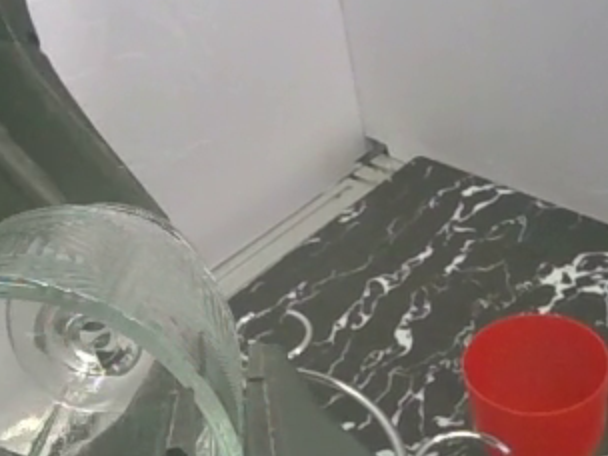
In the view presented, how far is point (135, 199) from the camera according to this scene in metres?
0.25

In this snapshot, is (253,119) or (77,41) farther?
(253,119)

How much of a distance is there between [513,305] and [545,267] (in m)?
0.06

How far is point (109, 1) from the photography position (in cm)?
77.5

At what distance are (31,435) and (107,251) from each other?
0.04 metres

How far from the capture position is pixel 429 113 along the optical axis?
971 millimetres

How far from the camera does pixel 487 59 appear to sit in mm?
868

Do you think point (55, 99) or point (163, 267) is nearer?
point (163, 267)

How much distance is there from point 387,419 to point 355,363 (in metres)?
0.09

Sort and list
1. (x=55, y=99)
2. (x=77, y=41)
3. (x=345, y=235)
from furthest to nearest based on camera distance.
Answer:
(x=345, y=235) → (x=77, y=41) → (x=55, y=99)

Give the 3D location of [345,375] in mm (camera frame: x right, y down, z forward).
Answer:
(34, 129, 762)

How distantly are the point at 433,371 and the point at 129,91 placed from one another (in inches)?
15.08

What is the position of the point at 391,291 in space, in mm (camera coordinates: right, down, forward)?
(81, 61, 840)

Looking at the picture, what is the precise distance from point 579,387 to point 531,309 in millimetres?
248

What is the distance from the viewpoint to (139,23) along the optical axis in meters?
0.81

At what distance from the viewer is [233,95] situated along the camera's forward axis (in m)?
0.92

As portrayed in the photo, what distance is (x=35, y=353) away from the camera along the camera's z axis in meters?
0.17

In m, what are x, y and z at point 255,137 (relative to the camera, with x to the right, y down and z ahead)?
(-0.057, -0.100, 0.961)

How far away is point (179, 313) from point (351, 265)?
74.0 cm

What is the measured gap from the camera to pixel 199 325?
0.476 ft

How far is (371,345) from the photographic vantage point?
78.6cm

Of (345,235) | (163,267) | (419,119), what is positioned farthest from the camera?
(419,119)
